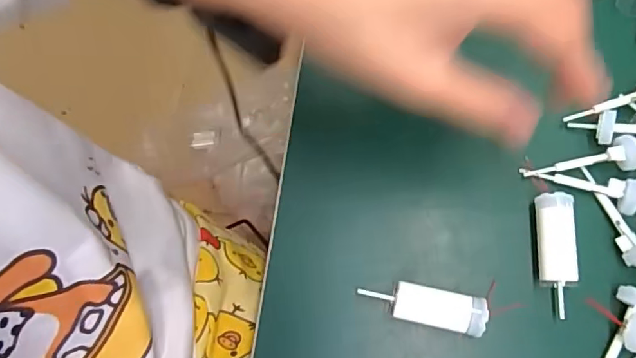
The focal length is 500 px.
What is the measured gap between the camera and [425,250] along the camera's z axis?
29.3cm

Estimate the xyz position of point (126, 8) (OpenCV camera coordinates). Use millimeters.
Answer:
(-290, -261, 790)

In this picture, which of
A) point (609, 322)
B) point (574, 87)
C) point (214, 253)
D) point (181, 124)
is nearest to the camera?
point (574, 87)

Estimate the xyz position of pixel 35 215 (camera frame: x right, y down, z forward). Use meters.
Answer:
(-0.165, 0.021, 0.312)

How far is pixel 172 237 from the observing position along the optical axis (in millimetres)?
448

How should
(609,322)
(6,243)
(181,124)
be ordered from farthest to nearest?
(181,124), (6,243), (609,322)

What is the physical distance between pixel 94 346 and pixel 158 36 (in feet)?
1.917

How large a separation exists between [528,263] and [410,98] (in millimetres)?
141

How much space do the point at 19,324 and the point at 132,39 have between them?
604 millimetres

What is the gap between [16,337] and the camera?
12.67 inches

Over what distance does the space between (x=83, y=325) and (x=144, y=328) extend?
0.131 ft

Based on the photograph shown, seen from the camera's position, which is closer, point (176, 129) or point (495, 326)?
point (495, 326)

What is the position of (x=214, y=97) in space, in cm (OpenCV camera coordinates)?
(-18.2, -14.5, 90.7)

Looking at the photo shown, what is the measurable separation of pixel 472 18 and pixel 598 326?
0.626ft

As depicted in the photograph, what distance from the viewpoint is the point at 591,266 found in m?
0.276

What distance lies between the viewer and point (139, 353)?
37.6cm

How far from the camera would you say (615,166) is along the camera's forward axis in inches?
11.21

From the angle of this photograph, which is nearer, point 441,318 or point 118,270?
point 441,318

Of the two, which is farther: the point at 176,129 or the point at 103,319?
the point at 176,129

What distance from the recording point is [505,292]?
27.9cm

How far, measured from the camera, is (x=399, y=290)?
10.79 inches

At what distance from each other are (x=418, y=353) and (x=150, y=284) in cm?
25.0

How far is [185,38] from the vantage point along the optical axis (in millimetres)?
835
